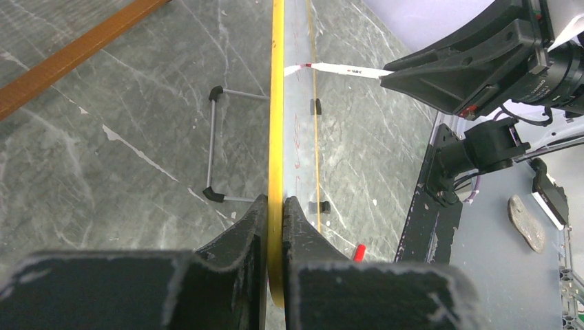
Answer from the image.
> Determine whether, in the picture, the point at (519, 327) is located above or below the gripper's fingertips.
below
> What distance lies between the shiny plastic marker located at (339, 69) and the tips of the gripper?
207 millimetres
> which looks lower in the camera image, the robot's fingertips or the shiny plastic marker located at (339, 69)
the robot's fingertips
